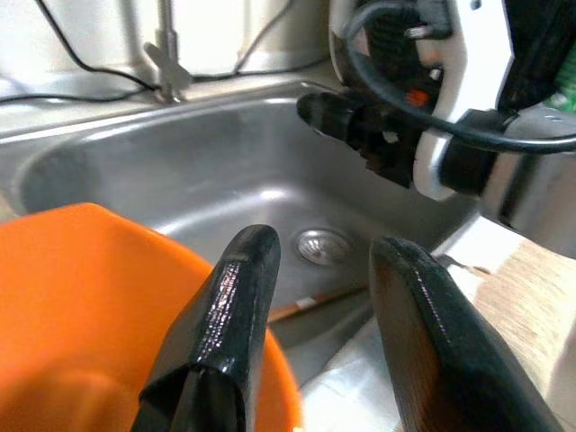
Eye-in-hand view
Checking: how far is the thin wooden chopstick located at 316,302 from my camera right now?
~0.510 m
What's the depth of the spot at pixel 278,409 in this frame?
~0.121 m
Any idea how far the thin wooden chopstick located at 316,302 is from the spot at pixel 295,185?
~0.251 m
Determine the distance from the spot at pixel 494,209 to the spot at pixel 278,409.
~0.155 m
What is the depth value of the spot at pixel 494,209?
~0.199 m
